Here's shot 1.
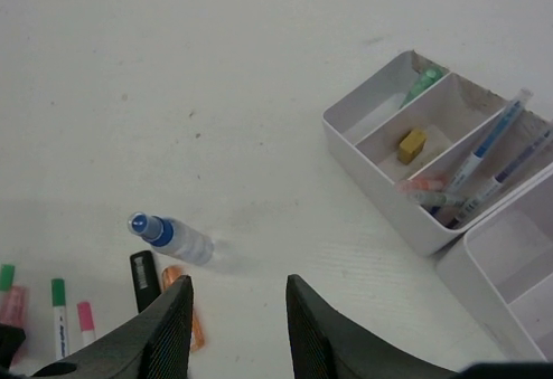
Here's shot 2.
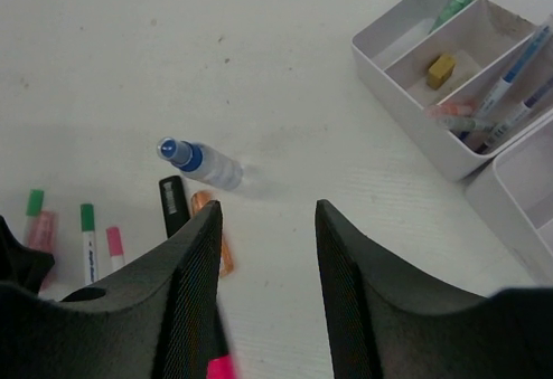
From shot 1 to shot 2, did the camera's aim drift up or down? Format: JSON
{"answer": "down"}
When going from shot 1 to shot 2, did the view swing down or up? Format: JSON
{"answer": "down"}
